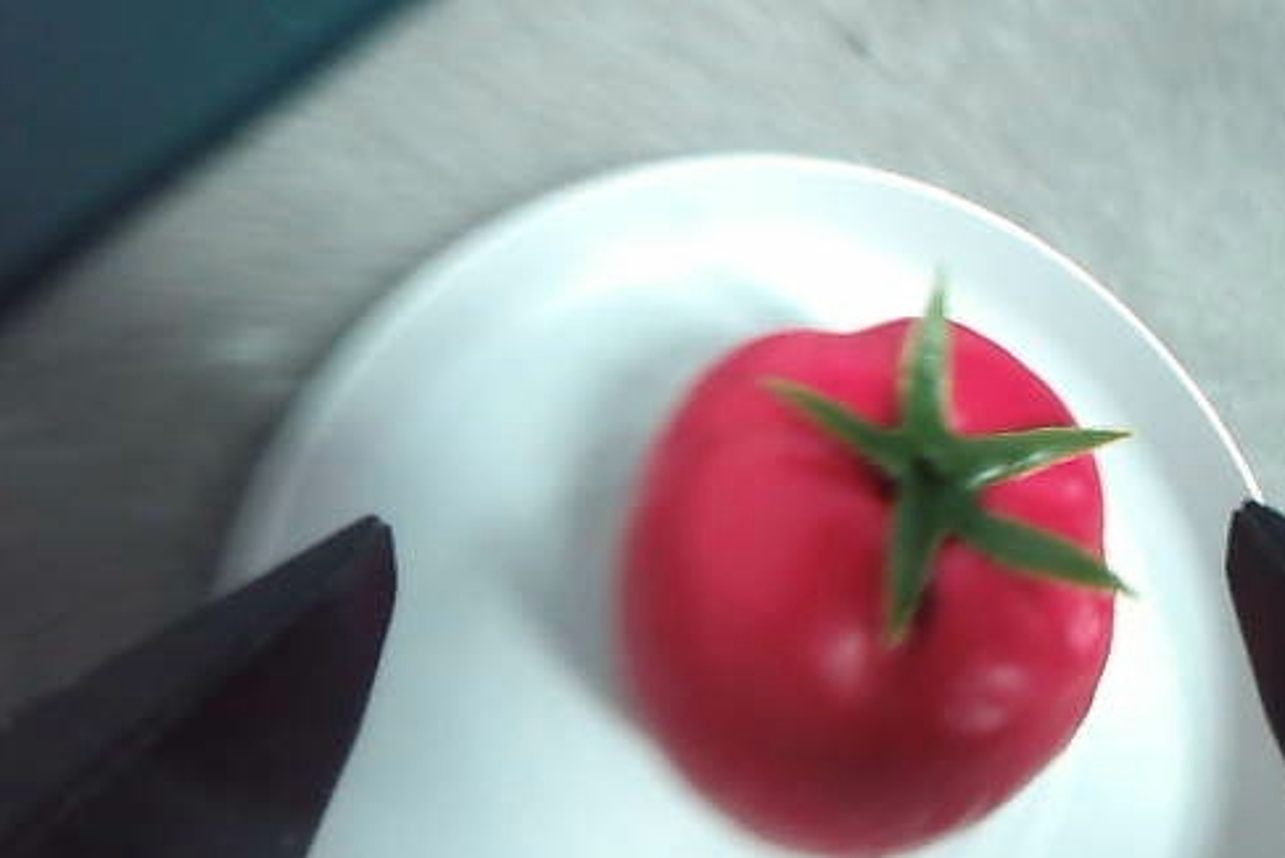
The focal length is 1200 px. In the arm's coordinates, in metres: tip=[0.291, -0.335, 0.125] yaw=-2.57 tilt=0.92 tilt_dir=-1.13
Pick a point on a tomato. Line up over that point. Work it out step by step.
Tomato: pixel (869, 584)
Going straight down, the gripper lands at: (770, 649)
Offset right in the image: about 0.013 m
Offset up in the image: about 0.009 m
Image right, in the arm's axes = (cos(yaw), sin(yaw)) = (cos(-2.57), sin(-2.57)) = (-0.841, -0.541)
Image up, in the arm's axes = (-sin(yaw), cos(yaw)) = (0.541, -0.841)
Move = offset right * image right + offset up * image up = 0.013 * (-0.841, -0.541) + 0.009 * (0.541, -0.841) = (-0.006, -0.015) m
New position = tip + move = (0.291, -0.335) + (-0.006, -0.015) = (0.285, -0.350) m
Length of the move = sqrt((-0.006)^2 + (-0.015)^2) = 0.016 m
Lined up to begin with (within 0.02 m)? 0.016 < 0.02, so yes
